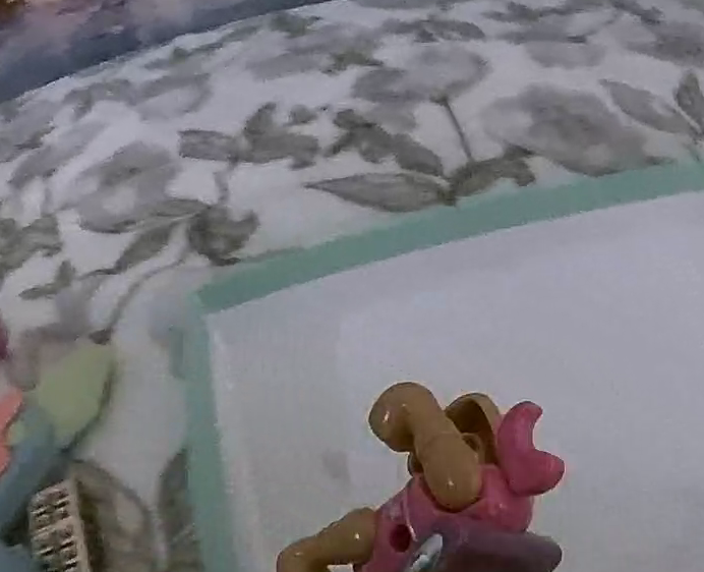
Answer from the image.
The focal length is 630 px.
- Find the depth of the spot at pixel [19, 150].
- About 362 mm.
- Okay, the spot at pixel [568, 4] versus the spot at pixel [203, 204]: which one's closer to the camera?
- I'd say the spot at pixel [203, 204].
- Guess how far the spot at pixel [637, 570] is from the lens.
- Close to 147 mm.
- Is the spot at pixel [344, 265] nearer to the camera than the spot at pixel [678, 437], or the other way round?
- Closer: the spot at pixel [678, 437]
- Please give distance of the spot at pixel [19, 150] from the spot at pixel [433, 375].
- Roughly 318 mm in a straight line.
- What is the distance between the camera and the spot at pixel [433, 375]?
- Depth: 197 mm.
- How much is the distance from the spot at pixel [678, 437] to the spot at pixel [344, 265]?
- ~121 mm
